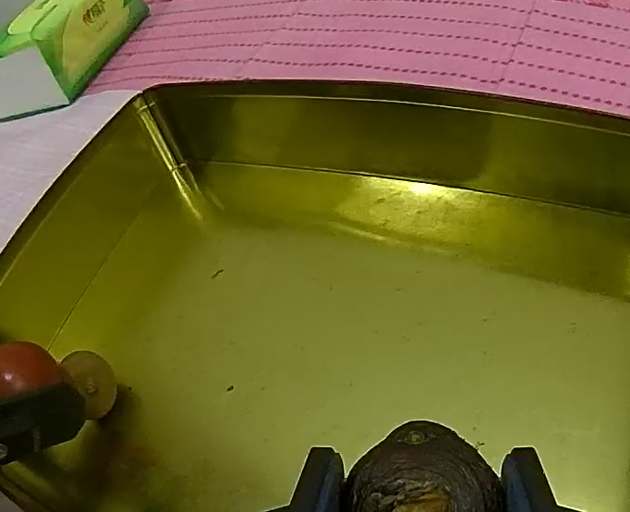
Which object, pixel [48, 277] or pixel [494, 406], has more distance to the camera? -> pixel [48, 277]
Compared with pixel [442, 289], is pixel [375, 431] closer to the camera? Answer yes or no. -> Yes.
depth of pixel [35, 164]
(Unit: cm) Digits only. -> 35
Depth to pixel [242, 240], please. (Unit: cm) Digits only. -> 24
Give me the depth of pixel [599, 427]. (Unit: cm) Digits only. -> 15
